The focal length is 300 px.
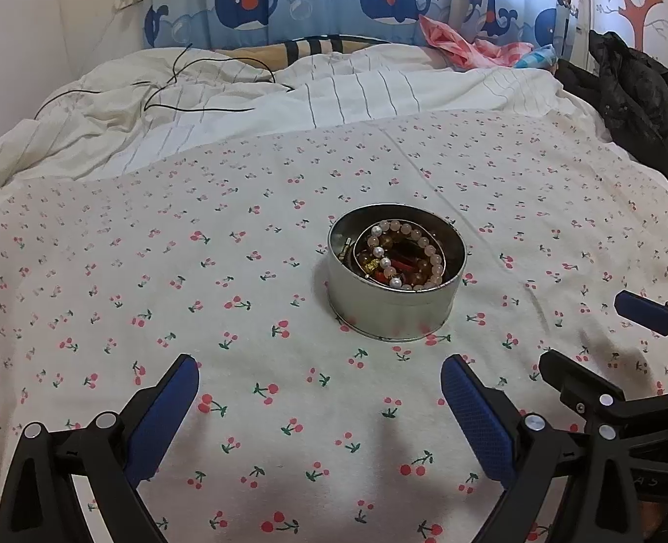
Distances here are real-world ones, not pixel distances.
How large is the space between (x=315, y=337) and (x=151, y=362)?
0.118 meters

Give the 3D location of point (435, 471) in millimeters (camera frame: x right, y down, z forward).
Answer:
(57, 108, 132)

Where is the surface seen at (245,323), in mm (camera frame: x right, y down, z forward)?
(-60, 36, 199)

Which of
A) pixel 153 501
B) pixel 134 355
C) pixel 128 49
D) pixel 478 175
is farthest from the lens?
pixel 128 49

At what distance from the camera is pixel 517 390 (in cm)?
16.0

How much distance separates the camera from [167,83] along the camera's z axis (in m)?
0.588

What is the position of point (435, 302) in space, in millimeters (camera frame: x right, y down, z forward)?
(63, 19, 178)

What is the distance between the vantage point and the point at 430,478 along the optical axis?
0.129 metres

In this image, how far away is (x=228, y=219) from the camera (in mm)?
283

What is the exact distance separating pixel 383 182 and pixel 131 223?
0.956ft

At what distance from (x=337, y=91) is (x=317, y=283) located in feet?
1.564

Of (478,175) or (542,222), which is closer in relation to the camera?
(542,222)

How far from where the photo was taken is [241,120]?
0.481 metres

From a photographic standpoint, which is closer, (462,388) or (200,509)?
(462,388)

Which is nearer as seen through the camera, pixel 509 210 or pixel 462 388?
pixel 462 388

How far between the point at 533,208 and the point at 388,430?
0.919 ft

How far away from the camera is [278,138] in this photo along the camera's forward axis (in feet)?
1.409

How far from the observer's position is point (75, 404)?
0.146m

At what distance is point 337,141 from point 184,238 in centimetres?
25.1

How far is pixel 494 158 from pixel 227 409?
1.423 ft

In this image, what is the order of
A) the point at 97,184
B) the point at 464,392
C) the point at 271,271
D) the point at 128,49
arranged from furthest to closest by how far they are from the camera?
the point at 128,49, the point at 97,184, the point at 271,271, the point at 464,392

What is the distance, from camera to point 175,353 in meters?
0.182

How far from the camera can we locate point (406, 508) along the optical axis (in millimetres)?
118
